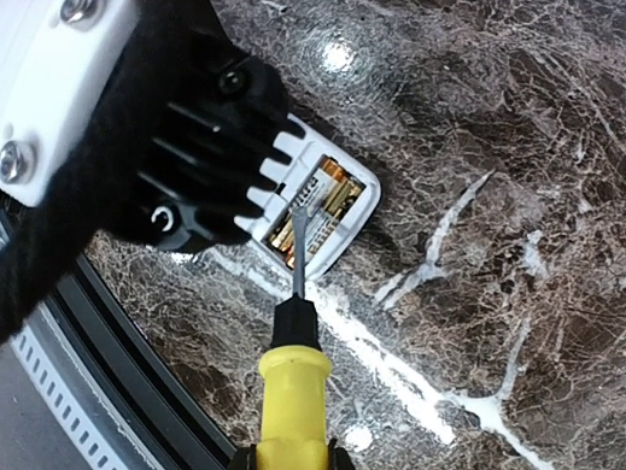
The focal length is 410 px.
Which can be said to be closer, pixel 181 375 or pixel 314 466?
pixel 314 466

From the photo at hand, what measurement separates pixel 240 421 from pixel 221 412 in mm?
12

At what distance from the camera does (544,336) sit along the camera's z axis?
148 mm

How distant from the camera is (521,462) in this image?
150 mm

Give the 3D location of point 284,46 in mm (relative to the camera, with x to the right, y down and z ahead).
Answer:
(-13, -88, 179)

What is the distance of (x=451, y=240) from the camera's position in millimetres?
160

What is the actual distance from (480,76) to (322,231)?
0.303ft

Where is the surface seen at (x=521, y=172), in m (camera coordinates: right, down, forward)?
(0.083, -0.025, 0.149)

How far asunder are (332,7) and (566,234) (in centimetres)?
14.0

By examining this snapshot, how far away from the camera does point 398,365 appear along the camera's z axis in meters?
0.168

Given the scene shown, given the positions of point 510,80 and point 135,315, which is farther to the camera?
point 135,315

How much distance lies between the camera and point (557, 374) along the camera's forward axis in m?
0.146

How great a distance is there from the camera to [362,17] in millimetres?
167

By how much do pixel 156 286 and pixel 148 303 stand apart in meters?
0.011

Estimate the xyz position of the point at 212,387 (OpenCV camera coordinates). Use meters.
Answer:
(-0.051, 0.079, 0.199)

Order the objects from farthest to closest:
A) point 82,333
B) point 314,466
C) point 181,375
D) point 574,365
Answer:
point 82,333
point 181,375
point 574,365
point 314,466

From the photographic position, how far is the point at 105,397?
225 millimetres

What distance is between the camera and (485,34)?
15.0 cm

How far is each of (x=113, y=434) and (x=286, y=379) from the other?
200mm

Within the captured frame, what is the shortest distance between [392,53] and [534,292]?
0.376 feet

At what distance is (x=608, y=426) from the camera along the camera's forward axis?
0.137 metres

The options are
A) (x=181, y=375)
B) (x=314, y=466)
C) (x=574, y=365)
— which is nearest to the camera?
(x=314, y=466)

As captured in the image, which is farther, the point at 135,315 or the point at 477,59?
the point at 135,315
